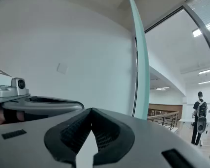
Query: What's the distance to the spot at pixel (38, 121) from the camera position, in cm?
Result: Roughly 5.8 cm
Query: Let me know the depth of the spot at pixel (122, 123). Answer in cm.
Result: Roughly 7.9 cm
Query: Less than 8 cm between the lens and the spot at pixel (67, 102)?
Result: No
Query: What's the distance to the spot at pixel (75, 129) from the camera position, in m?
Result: Roughly 0.078 m
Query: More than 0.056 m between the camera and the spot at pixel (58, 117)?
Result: Yes
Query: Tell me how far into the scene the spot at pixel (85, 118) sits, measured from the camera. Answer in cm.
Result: Roughly 10.1 cm
